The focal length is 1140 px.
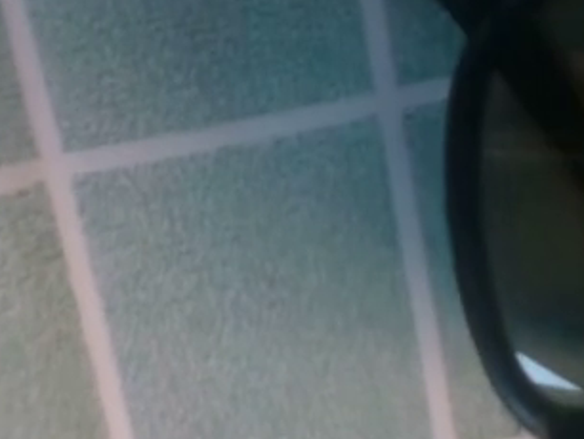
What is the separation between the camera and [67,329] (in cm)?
13.9

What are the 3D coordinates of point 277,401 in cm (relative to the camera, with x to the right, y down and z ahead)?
(-0.2, 2.3, 14.4)

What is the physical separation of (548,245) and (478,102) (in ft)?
0.068

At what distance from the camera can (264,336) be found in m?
0.142

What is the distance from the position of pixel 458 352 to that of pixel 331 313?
18 mm

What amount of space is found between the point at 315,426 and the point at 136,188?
0.123 feet

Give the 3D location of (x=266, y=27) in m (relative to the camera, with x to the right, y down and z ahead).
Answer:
(-0.003, -0.022, 0.136)

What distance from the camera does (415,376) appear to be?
0.477 ft

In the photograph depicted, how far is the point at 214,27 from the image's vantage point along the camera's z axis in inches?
5.32

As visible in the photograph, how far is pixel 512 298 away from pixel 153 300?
0.045 metres

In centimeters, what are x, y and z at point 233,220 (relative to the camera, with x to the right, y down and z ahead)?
(-0.7, 0.0, 13.9)

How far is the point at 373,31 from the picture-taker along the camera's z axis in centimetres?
13.7

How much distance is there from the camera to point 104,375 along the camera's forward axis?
140 millimetres

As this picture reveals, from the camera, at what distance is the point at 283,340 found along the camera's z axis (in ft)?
0.467

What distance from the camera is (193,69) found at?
13.6 centimetres

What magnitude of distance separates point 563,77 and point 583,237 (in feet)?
0.068

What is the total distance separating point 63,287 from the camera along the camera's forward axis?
13.8 cm
